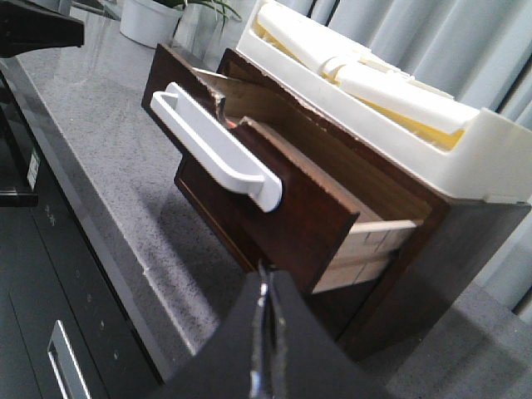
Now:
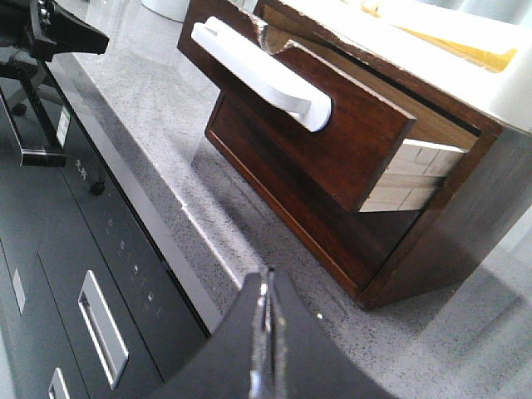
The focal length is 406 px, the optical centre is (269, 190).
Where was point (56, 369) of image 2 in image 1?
out of view
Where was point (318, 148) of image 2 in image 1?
[272, 228]
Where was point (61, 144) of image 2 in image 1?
[32, 187]
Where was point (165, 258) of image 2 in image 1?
[130, 317]
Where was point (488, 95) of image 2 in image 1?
[437, 170]
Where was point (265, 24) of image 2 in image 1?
[222, 96]
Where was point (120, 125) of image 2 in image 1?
[86, 179]
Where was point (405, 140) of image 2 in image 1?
[351, 229]
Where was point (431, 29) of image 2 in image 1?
[383, 101]
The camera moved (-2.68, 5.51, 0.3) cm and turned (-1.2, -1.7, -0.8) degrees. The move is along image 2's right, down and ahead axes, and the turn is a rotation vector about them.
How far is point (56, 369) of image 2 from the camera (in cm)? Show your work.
Match in image 1: out of view, so can't triangulate
Depth ≈ 73.3 cm
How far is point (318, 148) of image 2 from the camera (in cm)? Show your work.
Match in image 1: (272, 228)
Lens distortion: small
Without the rotation = (272, 228) rotated by (1.2, 1.7, 0.8) degrees = (284, 220)
Parallax in y = 220 − 148 = 72 px
Pixels from centre = 220 − 190 = 30 px
Depth = (focal length × move down − pixels from centre × move ahead) ÷ parallax = (406 × 5.51 − 30 × 0.3) ÷ 72 = (2237.06 − 9) ÷ 72 = 2228.06 ÷ 72 = 30.9 cm
